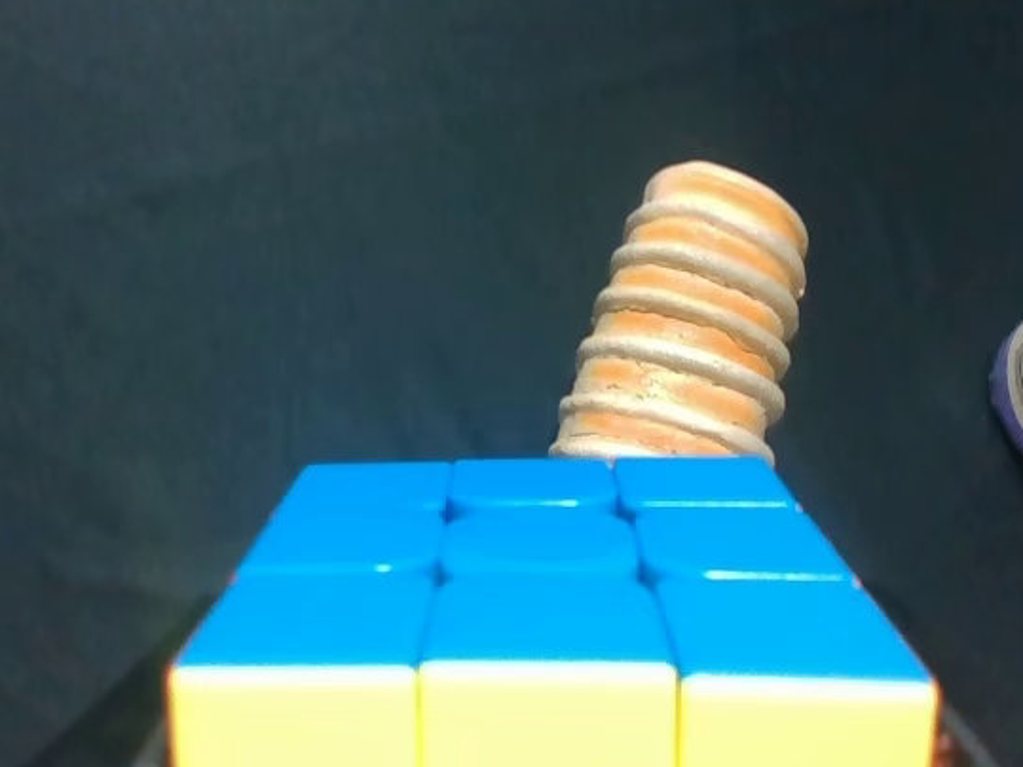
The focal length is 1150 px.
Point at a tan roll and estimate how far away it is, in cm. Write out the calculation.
Location: (693, 325)
Opposite edges: (597, 301), (790, 341)
Size in the image = √((790 − 597)² + (341 − 301)²) = 197 px
Actual size ≈ 6.2 cm
Distance = focal length × actual size ÷ size in the image = 1150 × 6.2 ÷ 197 = 36.2 cm
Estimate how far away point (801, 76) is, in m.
0.43
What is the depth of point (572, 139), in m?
0.40
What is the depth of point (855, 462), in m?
0.38
